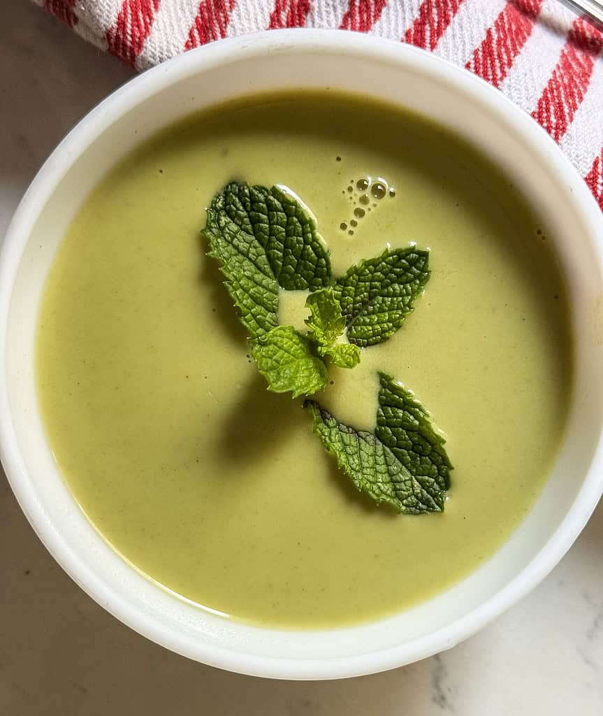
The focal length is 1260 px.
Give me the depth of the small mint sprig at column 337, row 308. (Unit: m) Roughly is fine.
0.22 meters

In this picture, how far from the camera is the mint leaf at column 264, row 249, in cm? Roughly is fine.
23 centimeters

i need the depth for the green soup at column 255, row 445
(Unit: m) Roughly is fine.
0.23 meters

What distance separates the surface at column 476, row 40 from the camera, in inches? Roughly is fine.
10 inches

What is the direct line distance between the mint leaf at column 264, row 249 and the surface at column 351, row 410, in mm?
33 millimeters

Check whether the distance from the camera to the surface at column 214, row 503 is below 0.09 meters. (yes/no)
no

